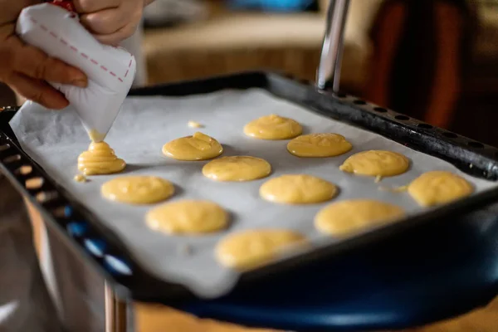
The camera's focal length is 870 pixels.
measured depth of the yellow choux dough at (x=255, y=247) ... 22.3 inches
